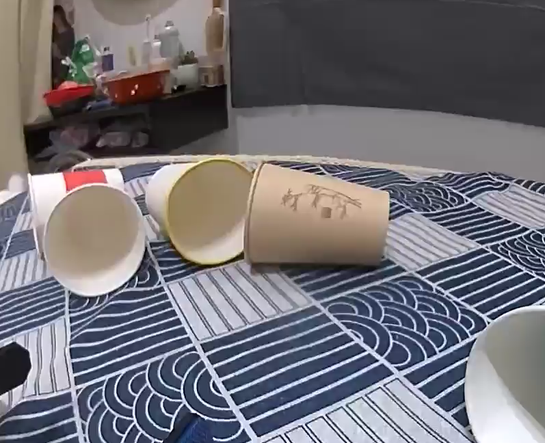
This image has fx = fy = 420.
From where this photo was taken, how far away is the point at (281, 82), in centimeters?
112.6 cm.
Find out if the point at (512, 292) is farther than 50 cm from the camera
(Y/N)
N.
Looking at this photo, is the point at (420, 370) or the point at (193, 83) farther from where the picture was taken?
The point at (193, 83).
